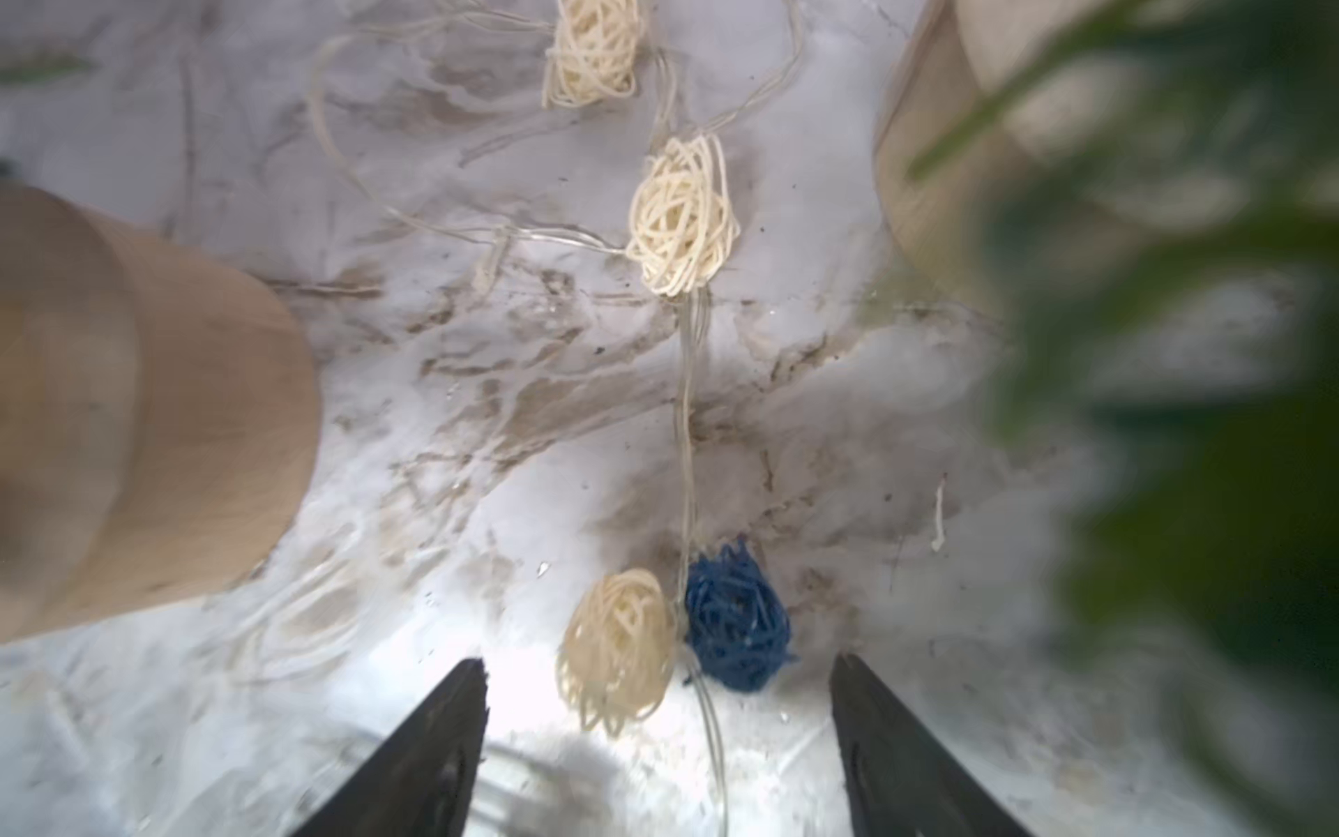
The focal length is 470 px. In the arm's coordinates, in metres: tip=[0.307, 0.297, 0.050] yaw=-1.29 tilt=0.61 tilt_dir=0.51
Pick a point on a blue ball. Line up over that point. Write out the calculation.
Blue ball: pixel (734, 624)
Spot straight below the gripper: (674, 649)
Error right in the image ≈ 0.014 m
Error up in the image ≈ 0.006 m
Image right, in the arm's axes = (cos(yaw), sin(yaw)) = (cos(-1.29), sin(-1.29)) = (0.277, -0.961)
Image up, in the arm's axes = (-sin(yaw), cos(yaw)) = (0.961, 0.277)
Move = error right × image right + error up × image up = 0.014 × (0.277, -0.961) + 0.006 × (0.961, 0.277) = (0.010, -0.012) m
New position = tip + move = (0.307, 0.297) + (0.010, -0.012) = (0.317, 0.285) m
Distance to move = √(0.010² + (-0.012)²) = 0.016 m
Lined up already (within 0.02 m)? 0.016 < 0.02, so yes
